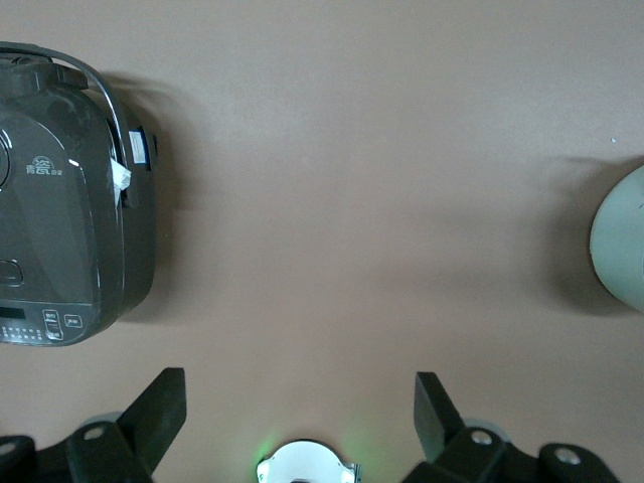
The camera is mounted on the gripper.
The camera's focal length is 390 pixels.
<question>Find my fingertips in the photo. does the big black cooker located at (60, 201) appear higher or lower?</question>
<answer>higher</answer>
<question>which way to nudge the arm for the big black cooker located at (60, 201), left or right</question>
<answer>left</answer>
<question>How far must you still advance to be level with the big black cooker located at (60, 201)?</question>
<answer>around 11.6 inches</answer>
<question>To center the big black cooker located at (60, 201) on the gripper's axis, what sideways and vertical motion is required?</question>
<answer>11.8 inches to the left and 3.5 inches up</answer>
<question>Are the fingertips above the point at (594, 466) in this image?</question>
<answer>yes</answer>
